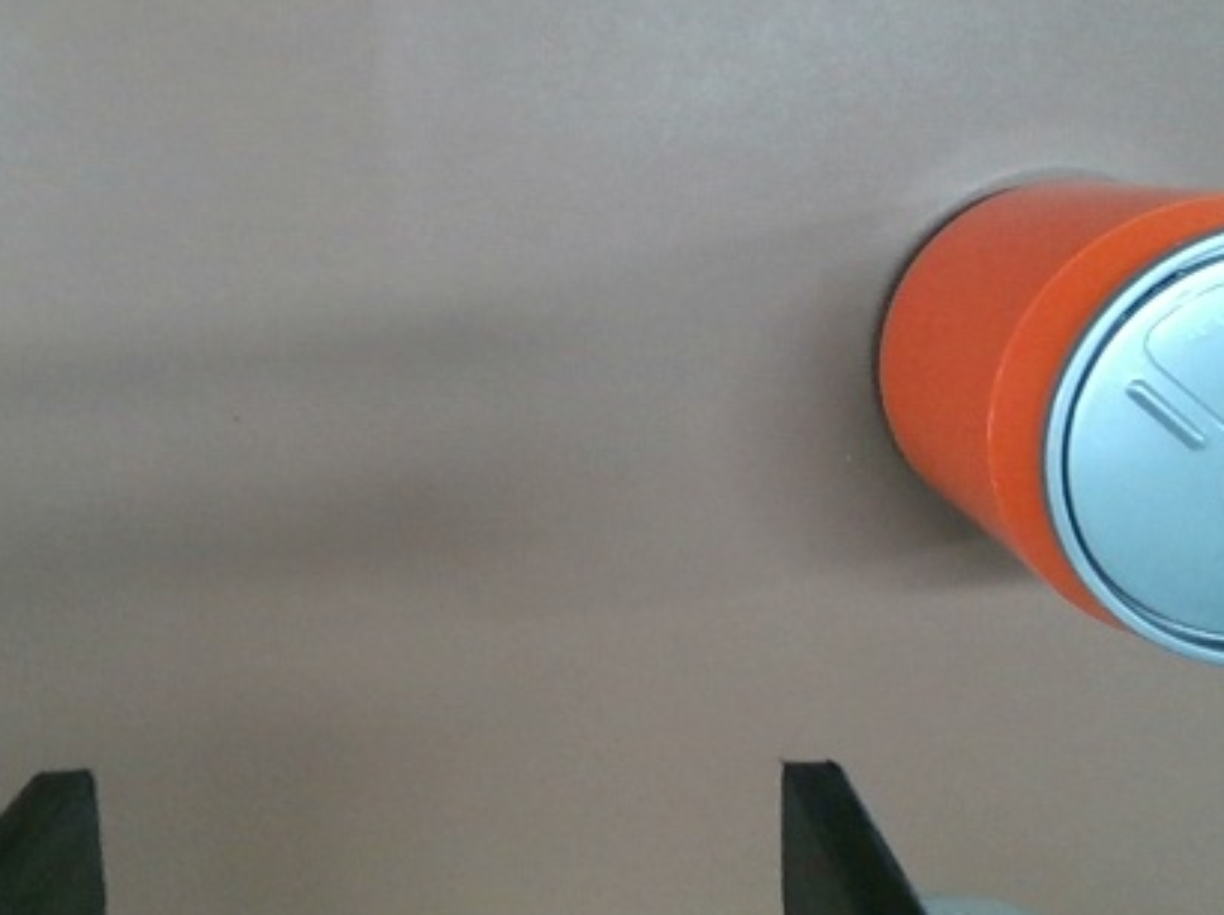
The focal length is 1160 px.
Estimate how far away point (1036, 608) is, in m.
0.632
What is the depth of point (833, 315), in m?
0.609
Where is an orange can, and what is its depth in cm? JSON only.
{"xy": [1192, 399], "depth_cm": 40.7}
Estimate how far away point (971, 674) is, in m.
0.640
